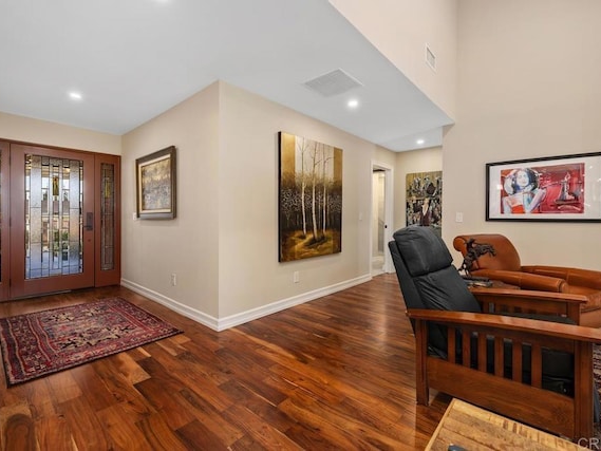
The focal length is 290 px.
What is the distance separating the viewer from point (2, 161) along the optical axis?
3.60m

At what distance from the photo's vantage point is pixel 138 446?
1.37 m

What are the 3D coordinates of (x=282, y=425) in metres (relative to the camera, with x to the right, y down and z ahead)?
(-0.10, 1.05, 1.53)

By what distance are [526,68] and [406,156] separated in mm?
2451

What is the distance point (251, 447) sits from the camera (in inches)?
54.1

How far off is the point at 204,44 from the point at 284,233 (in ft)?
6.46

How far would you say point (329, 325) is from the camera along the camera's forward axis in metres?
2.93

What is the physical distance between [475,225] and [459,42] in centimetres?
245

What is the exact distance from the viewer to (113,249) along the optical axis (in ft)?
14.9

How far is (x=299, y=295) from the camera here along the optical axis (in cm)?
365

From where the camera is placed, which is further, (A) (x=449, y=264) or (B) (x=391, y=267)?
(B) (x=391, y=267)

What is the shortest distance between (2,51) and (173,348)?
275 cm

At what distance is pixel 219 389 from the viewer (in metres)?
1.84

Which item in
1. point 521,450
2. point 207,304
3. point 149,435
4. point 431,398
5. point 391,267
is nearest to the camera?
point 521,450

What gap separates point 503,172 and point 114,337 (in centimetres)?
458

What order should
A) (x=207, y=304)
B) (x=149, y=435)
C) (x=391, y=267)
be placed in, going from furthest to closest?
(x=391, y=267) → (x=207, y=304) → (x=149, y=435)

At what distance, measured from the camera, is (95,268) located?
435cm

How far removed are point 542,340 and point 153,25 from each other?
2.92 m

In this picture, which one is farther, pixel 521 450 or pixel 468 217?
pixel 468 217

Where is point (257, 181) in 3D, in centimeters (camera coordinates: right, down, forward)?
(-47, -48, 313)

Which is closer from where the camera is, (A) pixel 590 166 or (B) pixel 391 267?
(A) pixel 590 166

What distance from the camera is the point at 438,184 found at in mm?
5383

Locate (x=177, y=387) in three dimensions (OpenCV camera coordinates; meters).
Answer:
(-0.79, 1.04, 1.85)
